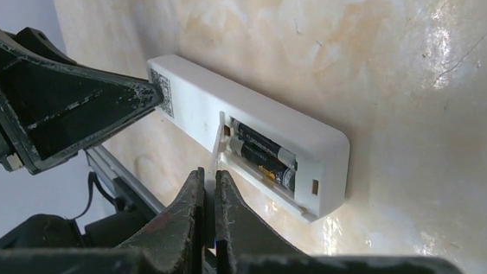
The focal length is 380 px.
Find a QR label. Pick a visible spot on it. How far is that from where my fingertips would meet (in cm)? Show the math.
Where the fingertips would meet: at (212, 177), depth ≈ 14.9 cm
QR label: at (159, 79), depth ≈ 23.1 cm
Forward = object depth - fingertip depth = 23.1 - 14.9 = 8.2 cm
Right of the fingertips ≈ -3.5 cm
Down from the fingertips ≈ -4.9 cm
Total distance = √(forward² + right² + down²) = √(8.2² + (-3.5)² + (-4.9)²) = 10.2 cm
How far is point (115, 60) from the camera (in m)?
0.372
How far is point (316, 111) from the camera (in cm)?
15.2
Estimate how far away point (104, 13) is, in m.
0.359
